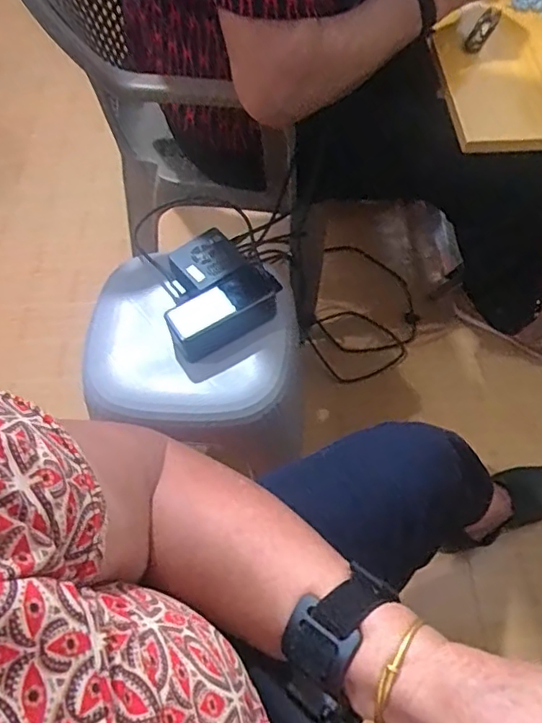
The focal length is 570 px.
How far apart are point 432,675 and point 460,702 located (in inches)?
0.56

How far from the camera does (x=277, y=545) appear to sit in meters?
0.287

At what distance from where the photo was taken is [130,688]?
0.197 m

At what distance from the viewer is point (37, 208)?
1.139m

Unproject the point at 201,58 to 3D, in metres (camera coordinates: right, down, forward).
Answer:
(-0.087, -0.378, 0.706)

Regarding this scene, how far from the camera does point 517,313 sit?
85.5 centimetres

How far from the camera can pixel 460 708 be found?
0.723 feet

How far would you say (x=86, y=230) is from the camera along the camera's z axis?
109.1 cm

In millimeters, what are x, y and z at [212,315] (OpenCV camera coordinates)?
(-67, -52, 641)

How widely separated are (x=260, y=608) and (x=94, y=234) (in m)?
0.962

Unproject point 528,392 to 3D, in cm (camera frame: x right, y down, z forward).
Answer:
(43.8, 5.2, 96.1)

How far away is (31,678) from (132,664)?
1.71 inches

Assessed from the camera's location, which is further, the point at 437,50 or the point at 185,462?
the point at 437,50

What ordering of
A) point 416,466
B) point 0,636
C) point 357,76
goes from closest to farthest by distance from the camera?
point 0,636, point 416,466, point 357,76

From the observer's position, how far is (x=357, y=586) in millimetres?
269

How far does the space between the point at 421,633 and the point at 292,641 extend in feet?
0.196

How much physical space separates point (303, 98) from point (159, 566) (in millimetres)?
488

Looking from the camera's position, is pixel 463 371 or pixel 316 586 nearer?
pixel 316 586

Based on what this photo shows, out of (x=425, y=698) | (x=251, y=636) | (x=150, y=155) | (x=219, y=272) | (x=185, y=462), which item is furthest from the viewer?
(x=150, y=155)

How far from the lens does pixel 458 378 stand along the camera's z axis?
0.979 metres

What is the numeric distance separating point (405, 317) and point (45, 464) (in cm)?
90.7

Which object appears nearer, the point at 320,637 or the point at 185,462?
the point at 320,637

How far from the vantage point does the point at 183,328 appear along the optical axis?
0.641m
